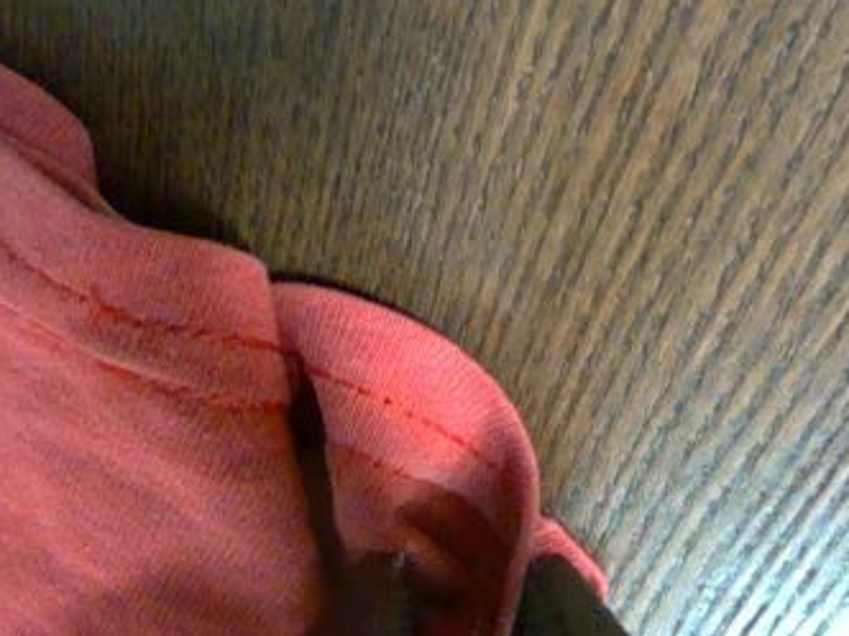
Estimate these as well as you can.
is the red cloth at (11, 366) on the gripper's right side No.
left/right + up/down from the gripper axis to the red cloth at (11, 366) 5.5 cm left, then 2.0 cm up.
